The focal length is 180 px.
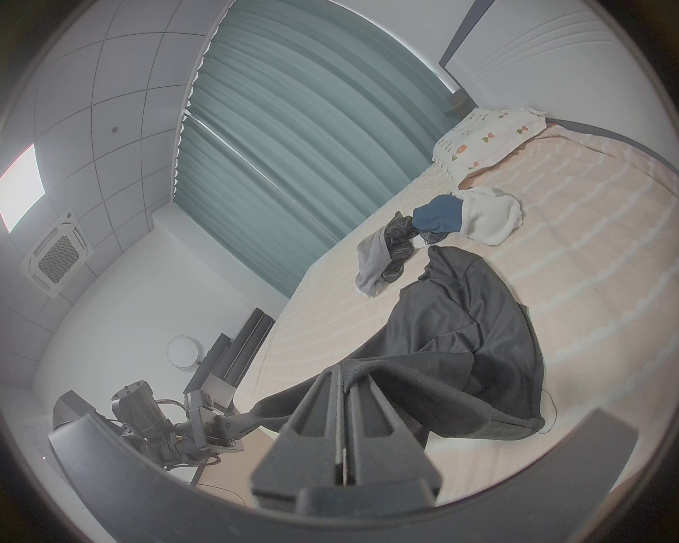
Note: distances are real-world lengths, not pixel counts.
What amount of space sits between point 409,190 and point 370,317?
0.906m

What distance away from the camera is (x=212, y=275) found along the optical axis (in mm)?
2544

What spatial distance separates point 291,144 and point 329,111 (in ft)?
1.532

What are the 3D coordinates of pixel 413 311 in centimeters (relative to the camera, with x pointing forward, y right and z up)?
(36.3, 15.6, -8.3)

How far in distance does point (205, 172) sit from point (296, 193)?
1397mm

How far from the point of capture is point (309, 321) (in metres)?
0.901

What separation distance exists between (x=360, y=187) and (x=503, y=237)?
1463 millimetres

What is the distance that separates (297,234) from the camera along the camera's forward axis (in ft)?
7.079

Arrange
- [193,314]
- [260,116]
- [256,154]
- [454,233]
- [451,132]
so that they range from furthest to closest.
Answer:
1. [193,314]
2. [256,154]
3. [260,116]
4. [451,132]
5. [454,233]

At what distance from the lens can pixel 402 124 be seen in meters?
1.129

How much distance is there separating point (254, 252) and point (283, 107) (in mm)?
1965

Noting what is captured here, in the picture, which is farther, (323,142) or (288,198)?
(288,198)

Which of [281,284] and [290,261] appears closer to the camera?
[290,261]

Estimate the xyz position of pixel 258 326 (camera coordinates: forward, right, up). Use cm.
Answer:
(266.2, -125.7, -85.5)

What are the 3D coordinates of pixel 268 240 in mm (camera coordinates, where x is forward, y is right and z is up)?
(2369, -949, 423)

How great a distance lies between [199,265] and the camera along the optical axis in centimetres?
248.3

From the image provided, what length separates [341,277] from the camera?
955 millimetres

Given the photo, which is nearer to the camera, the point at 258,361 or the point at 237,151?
the point at 258,361

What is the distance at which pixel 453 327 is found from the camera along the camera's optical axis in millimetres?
283

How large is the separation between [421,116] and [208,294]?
137.38 inches

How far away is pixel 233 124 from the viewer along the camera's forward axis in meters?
1.403

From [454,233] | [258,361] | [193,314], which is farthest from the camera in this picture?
[193,314]

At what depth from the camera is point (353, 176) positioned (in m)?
1.524
